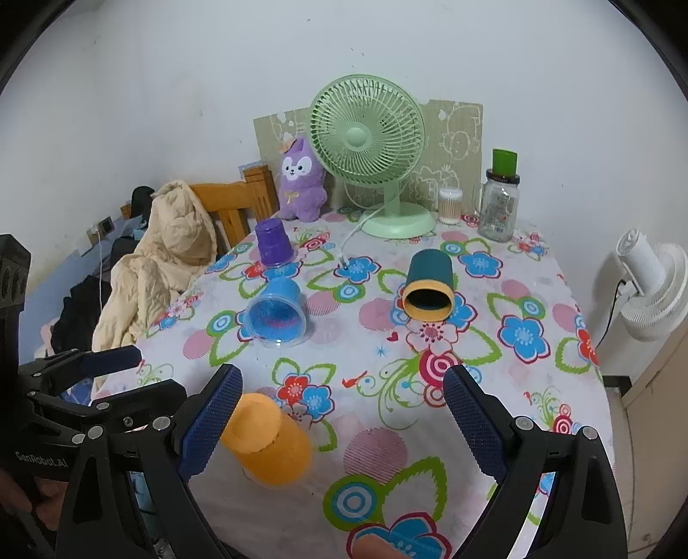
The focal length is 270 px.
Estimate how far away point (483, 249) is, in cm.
45.7
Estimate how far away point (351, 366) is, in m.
0.296
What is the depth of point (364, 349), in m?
0.314
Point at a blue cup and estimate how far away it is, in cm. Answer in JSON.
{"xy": [277, 311], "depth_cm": 37.5}
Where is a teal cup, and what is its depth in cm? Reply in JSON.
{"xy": [427, 282], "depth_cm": 30.7}
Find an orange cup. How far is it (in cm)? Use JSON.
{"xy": [269, 443], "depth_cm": 15.5}
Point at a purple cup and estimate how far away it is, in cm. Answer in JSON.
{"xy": [272, 240], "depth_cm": 45.8}
